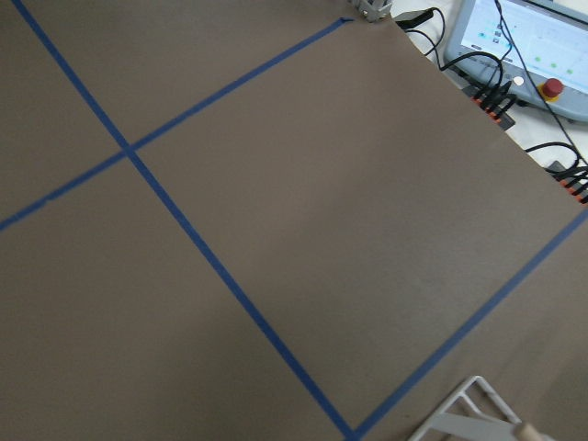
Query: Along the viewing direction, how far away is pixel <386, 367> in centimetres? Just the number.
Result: 44.0
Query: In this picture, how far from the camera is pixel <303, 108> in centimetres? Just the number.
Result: 54.0
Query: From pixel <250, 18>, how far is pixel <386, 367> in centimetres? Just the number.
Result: 47.6
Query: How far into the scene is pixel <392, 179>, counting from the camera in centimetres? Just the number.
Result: 51.7
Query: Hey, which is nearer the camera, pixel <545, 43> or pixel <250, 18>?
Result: pixel <250, 18>
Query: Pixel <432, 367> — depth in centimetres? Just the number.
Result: 44.4
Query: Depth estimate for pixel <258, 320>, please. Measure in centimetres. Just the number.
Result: 44.5
